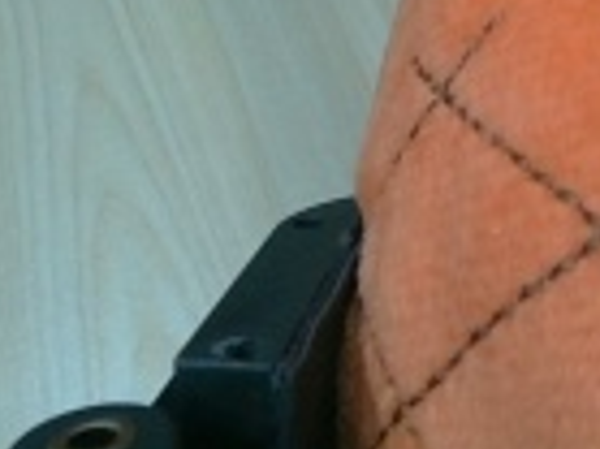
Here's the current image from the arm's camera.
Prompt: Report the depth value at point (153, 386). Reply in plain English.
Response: The z-distance from the camera to point (153, 386) is 0.211 metres.

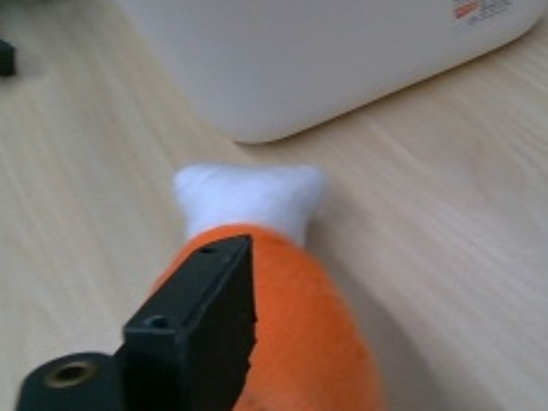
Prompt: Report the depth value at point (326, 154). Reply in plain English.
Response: The z-distance from the camera to point (326, 154) is 0.217 metres.

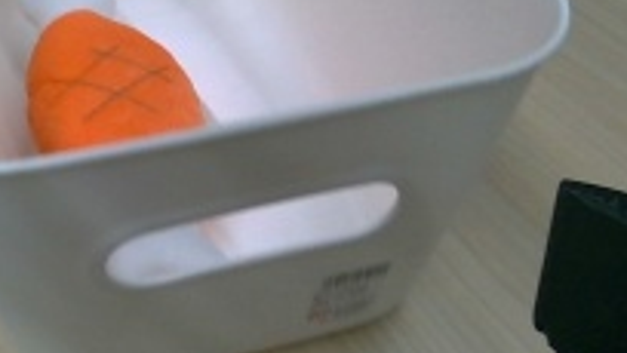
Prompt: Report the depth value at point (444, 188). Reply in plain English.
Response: The z-distance from the camera to point (444, 188) is 0.209 metres.

